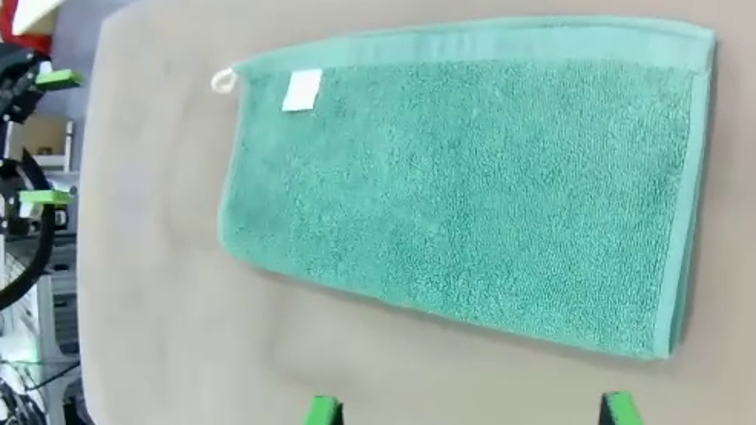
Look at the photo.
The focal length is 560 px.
### For a two-finger grasp, how wide is the mint-green rectangular terry-cloth towel? Roughly is fine.
The mint-green rectangular terry-cloth towel measures 7 inches across.

### What is the depth value of the mint-green rectangular terry-cloth towel? Roughly is fine.
Along the camera's viewing axis, the mint-green rectangular terry-cloth towel is 12 inches out.

### What distance separates the mint-green rectangular terry-cloth towel @ (494, 174) from the small white label @ (302, 88)? Roughly is fine.
The 3D distance between the mint-green rectangular terry-cloth towel @ (494, 174) and the small white label @ (302, 88) comes to 7 inches.

